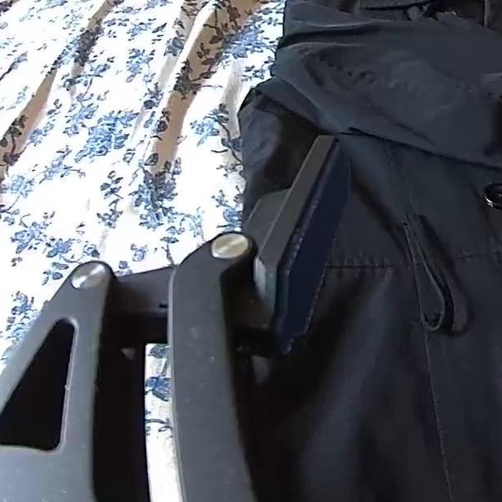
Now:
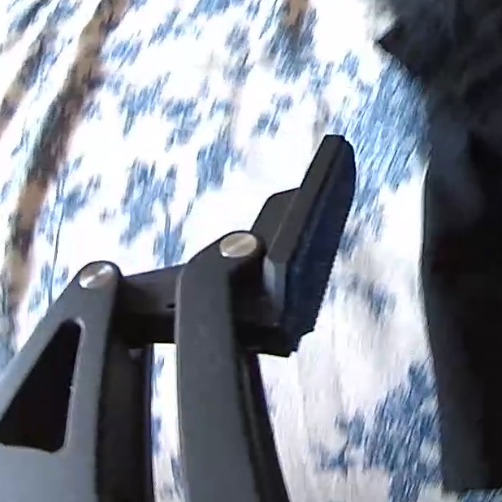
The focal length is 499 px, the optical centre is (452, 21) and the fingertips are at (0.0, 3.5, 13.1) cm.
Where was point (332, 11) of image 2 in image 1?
[192, 164]
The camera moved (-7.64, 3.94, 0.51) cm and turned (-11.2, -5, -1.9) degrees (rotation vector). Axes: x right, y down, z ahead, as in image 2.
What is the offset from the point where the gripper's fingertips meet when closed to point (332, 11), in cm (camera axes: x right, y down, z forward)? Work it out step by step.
Match in image 1: (192, 164)
Lens distortion: too large to triangulate
Depth: about 33.5 cm
Right of the camera = (x - centre x) * depth / focal length = (332 - 452) * 33.5 / 499 = -8.1 cm
Down from the camera = (y - centre y) * depth / focal length = (11 - 21) * 33.5 / 499 = -0.7 cm
From the fingertips = (right, down, depth) - fingertips = (-8.1, -0.7, 33.5) - (0.0, 3.5, 13.1) = (-8.1, -4.2, 20.4) cm
Is that point where the fingertips would close? no
